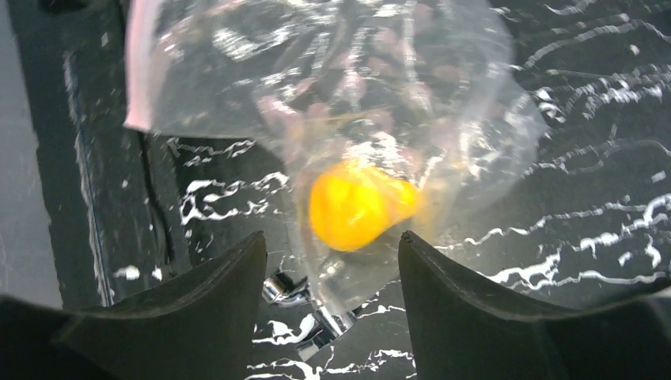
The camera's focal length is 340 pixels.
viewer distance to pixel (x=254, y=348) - 13 in
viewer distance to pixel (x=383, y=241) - 12 in
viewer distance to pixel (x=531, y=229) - 11 in
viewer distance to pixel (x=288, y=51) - 12 in
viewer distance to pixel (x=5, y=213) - 14 in
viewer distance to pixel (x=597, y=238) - 11 in
